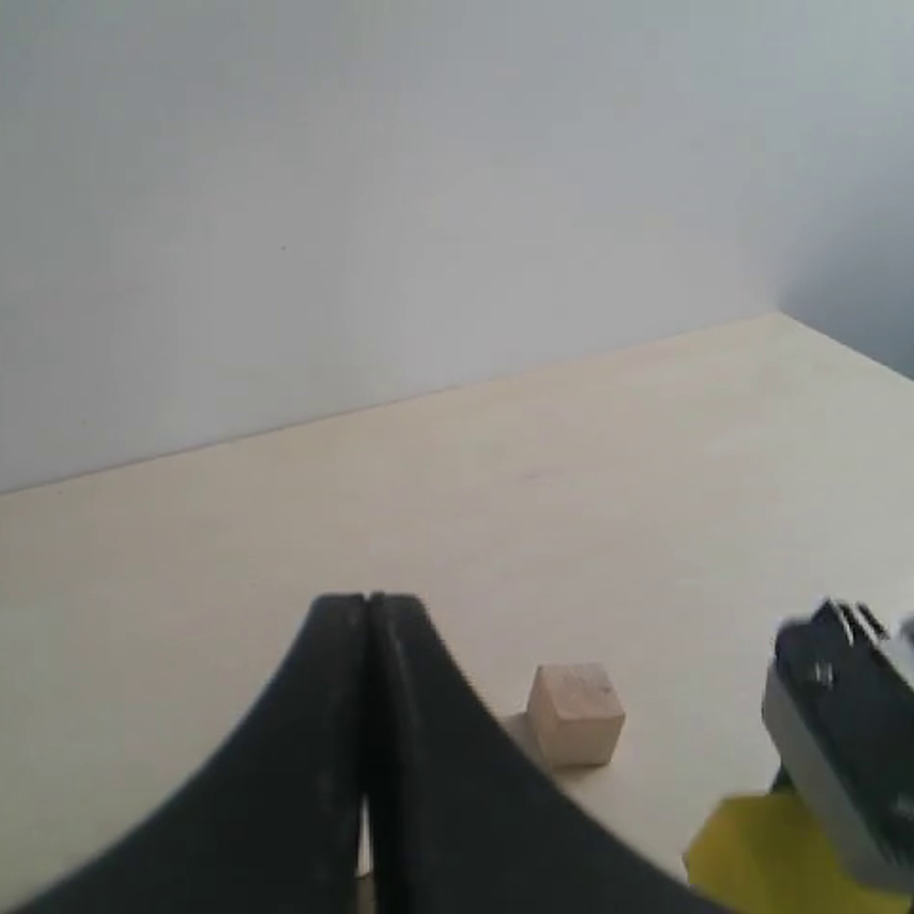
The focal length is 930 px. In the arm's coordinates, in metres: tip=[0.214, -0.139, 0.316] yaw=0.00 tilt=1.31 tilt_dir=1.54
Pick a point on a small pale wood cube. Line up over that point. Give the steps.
Small pale wood cube: pixel (574, 709)
Going straight down, the gripper lands: below the picture
Offset right in the picture ≈ 0.139 m
Offset up in the picture ≈ 0.238 m
Picture right, in the arm's axes = (cos(yaw), sin(yaw)) = (cos(0.00), sin(0.00)) = (1.000, 0.000)
Picture up, in the arm's axes = (-sin(yaw), cos(yaw)) = (0.000, 1.000)
Move = offset right × picture right + offset up × picture up = 0.139 × (1.000, 0.000) + 0.238 × (0.000, 1.000) = (0.139, 0.238) m
Goal = tip + move = (0.214, -0.139) + (0.139, 0.238) = (0.353, 0.099) m
Length of the move = √(0.139² + 0.238²) = 0.276 m
Already lined up (within 0.02 m)? 0.276 ≥ 0.02, so no
